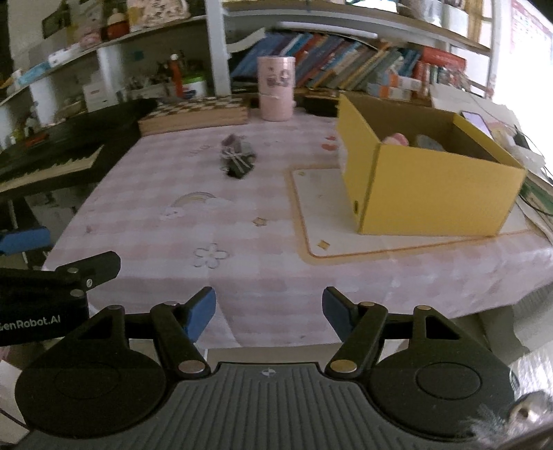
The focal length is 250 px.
Between point [430, 111] and point [365, 232], what's closest to the camera? Tell me briefly.
In the depth comparison of point [430, 111] and point [365, 232], the closer one is point [365, 232].
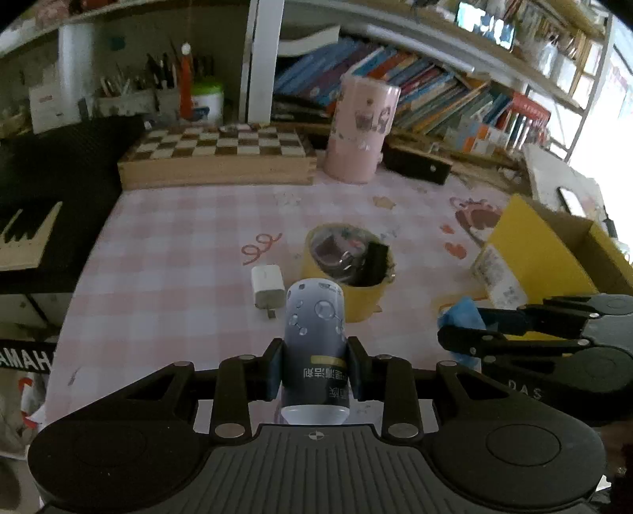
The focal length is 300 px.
Between point [463, 289] and point [162, 459], what's closest to the camera? Tell me briefly.
In the depth comparison of point [463, 289] and point [162, 459], the closer one is point [162, 459].
